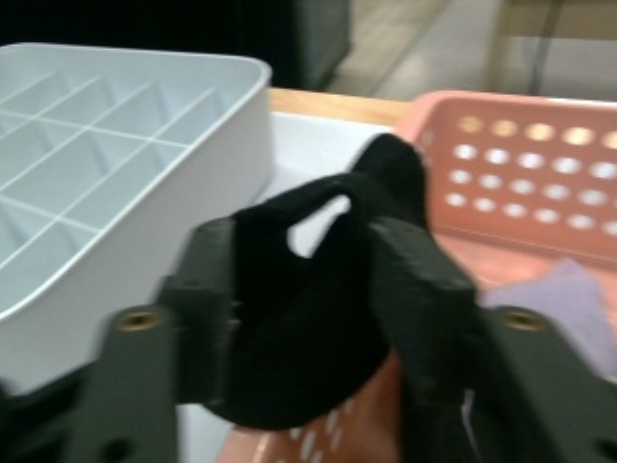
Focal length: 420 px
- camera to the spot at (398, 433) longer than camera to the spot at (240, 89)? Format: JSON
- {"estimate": false}
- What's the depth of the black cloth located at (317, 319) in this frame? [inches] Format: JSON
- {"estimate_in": 4.3}
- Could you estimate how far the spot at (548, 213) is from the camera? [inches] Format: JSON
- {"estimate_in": 8.9}
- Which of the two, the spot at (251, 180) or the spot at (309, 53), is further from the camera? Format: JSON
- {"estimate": "spot at (309, 53)"}
